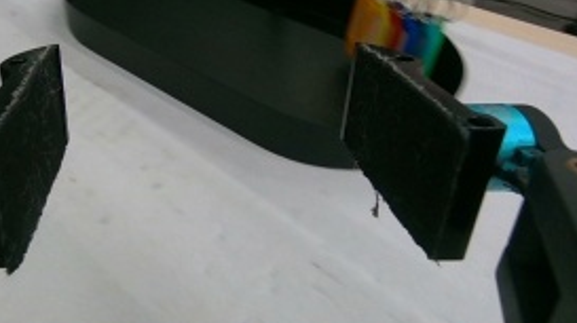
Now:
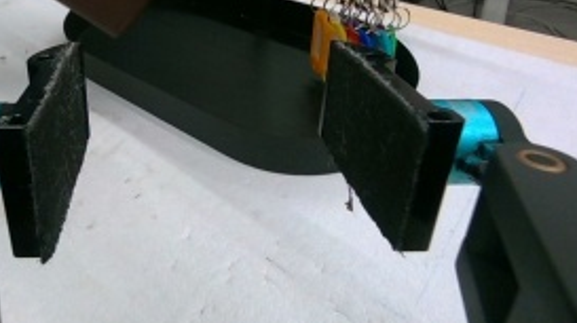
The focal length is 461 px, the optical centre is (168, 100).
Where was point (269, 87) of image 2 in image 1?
[293, 70]
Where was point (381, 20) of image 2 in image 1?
[430, 6]
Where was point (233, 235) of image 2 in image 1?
[272, 236]
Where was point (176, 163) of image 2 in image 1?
[199, 150]
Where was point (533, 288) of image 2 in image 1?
on the gripper
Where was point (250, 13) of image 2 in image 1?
out of view
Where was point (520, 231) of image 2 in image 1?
on the gripper
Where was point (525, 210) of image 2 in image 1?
on the gripper
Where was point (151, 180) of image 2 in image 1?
[171, 168]
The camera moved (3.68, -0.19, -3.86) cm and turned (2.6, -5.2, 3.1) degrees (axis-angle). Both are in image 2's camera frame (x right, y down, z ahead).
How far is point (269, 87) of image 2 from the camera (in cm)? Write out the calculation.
Same point in image 1: (293, 70)
Lens distortion: small
With the camera's turn undone = (293, 70) rotated by (-2.6, 5.2, -3.1) degrees = (338, 82)
Disparity in x = 338 - 269 = 69 px
Pixels from centre = 338 - 168 = 170 px
Depth = (focal length * move right - pixels from centre * move ahead) / disparity = (461 * 3.68 - 170 * (-3.86)) / 69 = (1696.48 - (-656.2)) / 69 = 2352.68 / 69 = 34.1 cm
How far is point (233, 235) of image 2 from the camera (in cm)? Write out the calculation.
Same point in image 1: (272, 236)
Lens distortion: small
With the camera's turn undone = (272, 236) rotated by (-2.6, 5.2, -3.1) degrees = (327, 256)
Disparity in x = 327 - 233 = 94 px
Pixels from centre = 327 - 168 = 159 px
Depth = (focal length * move right - pixels from centre * move ahead) / disparity = (461 * 3.68 - 159 * (-3.86)) / 94 = (1696.48 - (-613.74)) / 94 = 2310.22 / 94 = 24.6 cm
